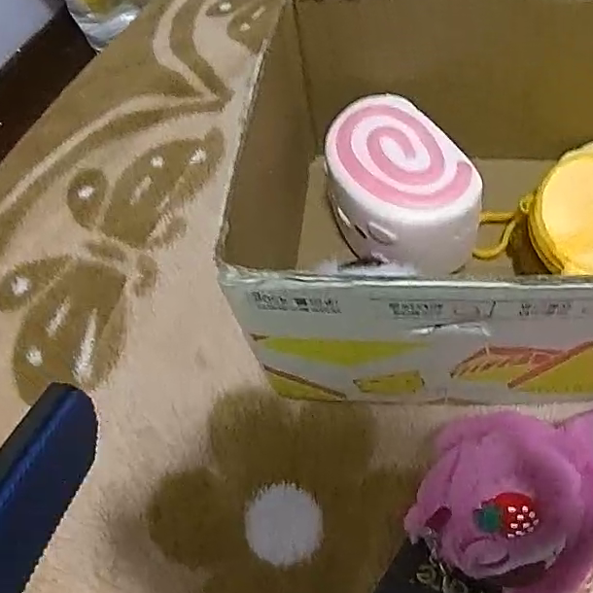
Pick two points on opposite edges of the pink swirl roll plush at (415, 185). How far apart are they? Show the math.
Real size ≈ 6.6 cm
Opposite edges: (326, 175), (482, 194)
Size in pixels = √((482 - 326)² + (194 - 175)²) = 157 px
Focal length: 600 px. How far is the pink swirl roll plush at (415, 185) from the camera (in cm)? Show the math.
Depth = focal length · real size / size in pixels = 600 · 6.6 / 157 = 25.2 cm
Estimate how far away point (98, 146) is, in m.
0.382
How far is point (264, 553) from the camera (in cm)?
21.0
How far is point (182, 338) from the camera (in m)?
0.274
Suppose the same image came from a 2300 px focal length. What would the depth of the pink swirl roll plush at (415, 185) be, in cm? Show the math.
Depth = focal length · real size / size in pixels = 2300 · 6.6 / 157 = 96.7 cm
